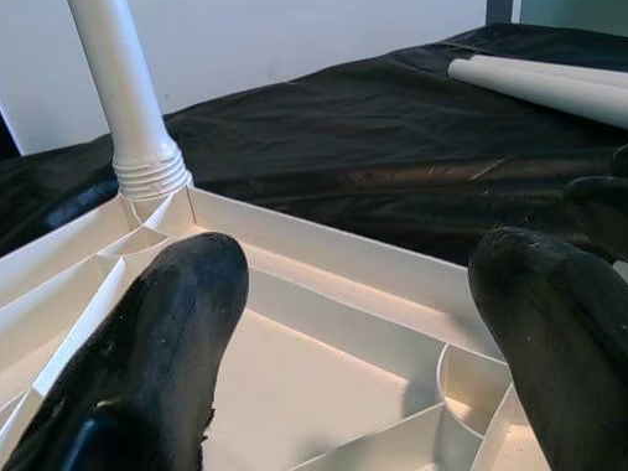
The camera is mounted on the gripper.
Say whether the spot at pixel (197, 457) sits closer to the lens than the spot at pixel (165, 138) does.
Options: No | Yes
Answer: Yes
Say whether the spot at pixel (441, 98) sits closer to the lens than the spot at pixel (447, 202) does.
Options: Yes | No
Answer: No
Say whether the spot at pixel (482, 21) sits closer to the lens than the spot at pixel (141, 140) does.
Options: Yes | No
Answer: No
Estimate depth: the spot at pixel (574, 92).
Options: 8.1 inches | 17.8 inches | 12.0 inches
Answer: 17.8 inches
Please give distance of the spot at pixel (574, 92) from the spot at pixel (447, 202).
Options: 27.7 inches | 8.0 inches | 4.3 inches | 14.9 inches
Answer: 8.0 inches
